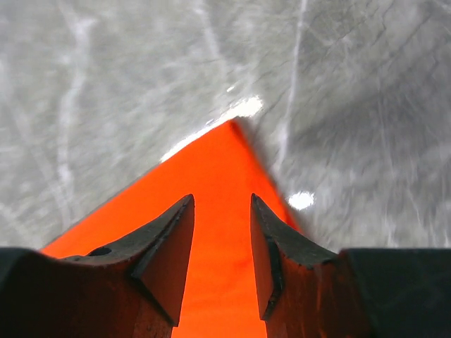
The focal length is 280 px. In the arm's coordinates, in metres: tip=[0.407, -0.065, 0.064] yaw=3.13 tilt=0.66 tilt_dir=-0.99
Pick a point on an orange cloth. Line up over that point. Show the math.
Orange cloth: at (218, 169)
Where the gripper would land: (253, 171)
Offset right in the picture ≈ -0.027 m
Offset up in the picture ≈ -0.002 m
Picture right, in the arm's axes = (cos(yaw), sin(yaw)) = (cos(3.13), sin(3.13)) = (-1.000, 0.012)
Picture up, in the arm's axes = (-sin(yaw), cos(yaw)) = (-0.012, -1.000)
Move = offset right * picture right + offset up * picture up = -0.027 * (-1.000, 0.012) + (-0.002) * (-0.012, -1.000) = (0.027, 0.002) m
Goal = tip + move = (0.407, -0.065) + (0.027, 0.002) = (0.434, -0.063) m
Distance to move = sqrt(0.027^2 + 0.002^2) = 0.027 m
Lined up before the move (within 0.02 m)? 0.027 >= 0.02, so no
